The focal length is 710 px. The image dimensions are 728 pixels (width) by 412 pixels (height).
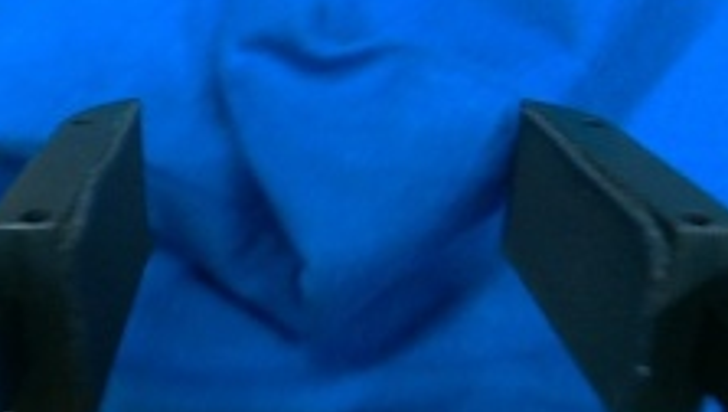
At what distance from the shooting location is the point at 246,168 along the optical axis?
4.33 inches

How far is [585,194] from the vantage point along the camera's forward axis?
8.4cm

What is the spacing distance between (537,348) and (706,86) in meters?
0.060

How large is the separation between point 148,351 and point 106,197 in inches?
1.69

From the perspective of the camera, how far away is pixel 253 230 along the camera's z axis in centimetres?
11.1

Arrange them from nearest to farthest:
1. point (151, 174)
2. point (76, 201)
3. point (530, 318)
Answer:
point (76, 201), point (151, 174), point (530, 318)

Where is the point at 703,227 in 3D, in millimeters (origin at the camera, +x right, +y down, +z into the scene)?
(33, 2, 74)

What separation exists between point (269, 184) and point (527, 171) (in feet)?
0.116

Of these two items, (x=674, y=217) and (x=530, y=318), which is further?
(x=530, y=318)

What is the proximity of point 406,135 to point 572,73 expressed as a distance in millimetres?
28

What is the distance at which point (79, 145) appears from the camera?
8.1 cm

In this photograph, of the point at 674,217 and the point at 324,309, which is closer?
the point at 674,217

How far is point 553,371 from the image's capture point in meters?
0.119

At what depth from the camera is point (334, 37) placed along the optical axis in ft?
0.361

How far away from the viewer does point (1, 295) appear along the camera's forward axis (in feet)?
0.220

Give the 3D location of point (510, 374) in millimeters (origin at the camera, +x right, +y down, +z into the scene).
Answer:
(23, 26, 118)

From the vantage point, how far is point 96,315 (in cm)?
7.4

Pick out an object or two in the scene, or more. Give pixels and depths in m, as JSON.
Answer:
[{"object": "blue cloth", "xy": [347, 86], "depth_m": 0.106}]
